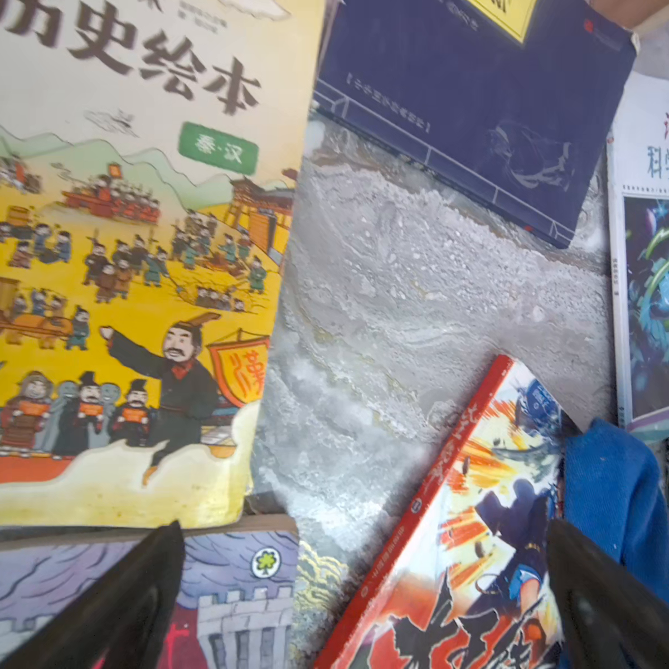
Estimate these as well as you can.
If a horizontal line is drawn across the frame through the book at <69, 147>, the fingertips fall below it.
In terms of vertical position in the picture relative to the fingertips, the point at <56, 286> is further up.
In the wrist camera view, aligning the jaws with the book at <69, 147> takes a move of 0.110 meters to the left and 0.081 meters up.
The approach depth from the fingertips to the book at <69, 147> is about 0.091 meters.
